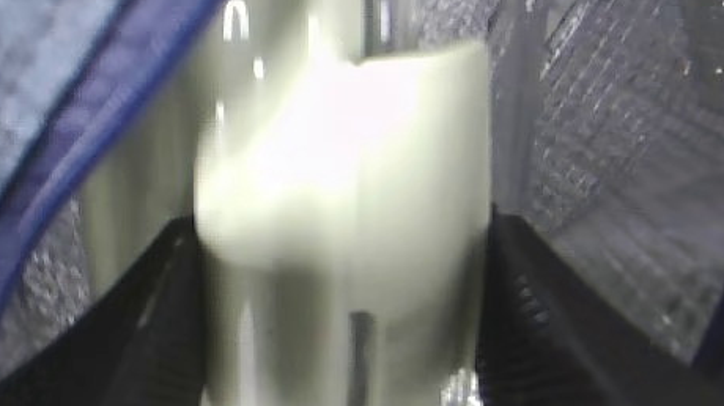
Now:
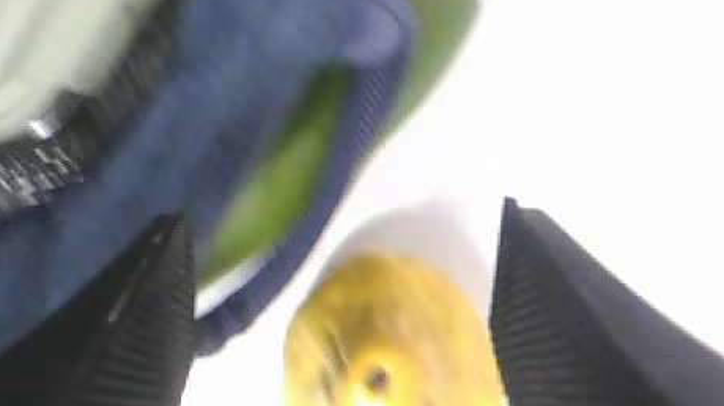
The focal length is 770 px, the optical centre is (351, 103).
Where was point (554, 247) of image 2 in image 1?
on the gripper
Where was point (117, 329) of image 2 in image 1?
on the gripper
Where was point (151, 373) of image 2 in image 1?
on the gripper
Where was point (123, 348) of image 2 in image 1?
on the gripper
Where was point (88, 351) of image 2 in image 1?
on the gripper
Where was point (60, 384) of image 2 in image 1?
on the gripper
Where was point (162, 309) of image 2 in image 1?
on the gripper
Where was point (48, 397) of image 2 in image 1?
on the gripper
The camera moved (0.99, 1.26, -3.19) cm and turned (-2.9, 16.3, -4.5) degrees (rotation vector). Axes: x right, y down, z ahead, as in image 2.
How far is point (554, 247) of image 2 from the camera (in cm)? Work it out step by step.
Same point in image 1: it moves with the camera, so can't triangulate
Depth by eye ≈ 10.3 cm
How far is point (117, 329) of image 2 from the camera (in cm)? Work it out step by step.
Same point in image 1: it moves with the camera, so can't triangulate
Depth by eye ≈ 8.3 cm
